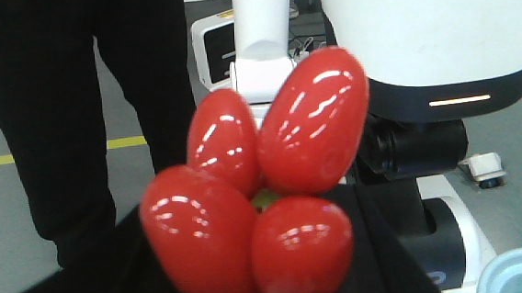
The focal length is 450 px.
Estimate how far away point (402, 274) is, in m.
0.080
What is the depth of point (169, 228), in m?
0.074
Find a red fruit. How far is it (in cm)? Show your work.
Pixel: (197, 219)
Endpoints: (162, 267), (256, 218)
Size in the image = √((256 - 162)² + (267 - 218)²) = 106 px
Physical size ≈ 1.8 cm
Distance = focal length · physical size / size in the image = 450 · 1.8 / 106 = 7.6 cm
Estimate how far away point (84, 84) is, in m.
0.831
